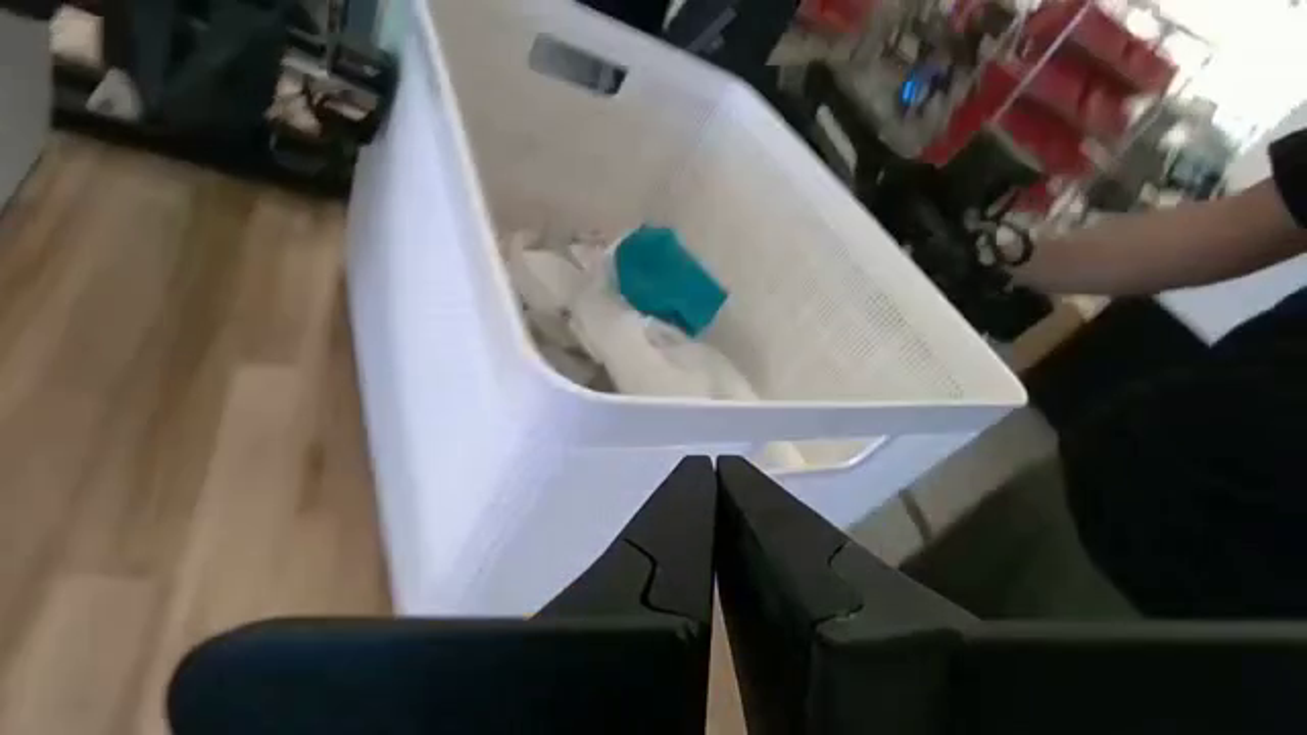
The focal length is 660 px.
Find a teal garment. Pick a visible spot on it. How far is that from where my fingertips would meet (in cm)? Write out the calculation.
Where the fingertips would meet: at (719, 488), depth ≈ 11.0 cm
Teal garment: at (674, 292), depth ≈ 47.3 cm
Ahead = object depth - fingertip depth = 47.3 - 11.0 = 36.3 cm
Right of the fingertips ≈ 0.2 cm
Down from the fingertips ≈ -7.6 cm
Total distance = √(ahead² + right² + down²) = √(36.3² + 0.2² + (-7.6)²) = 37.1 cm
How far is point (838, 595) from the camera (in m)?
0.062
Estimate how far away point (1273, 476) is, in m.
0.489
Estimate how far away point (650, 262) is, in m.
0.475
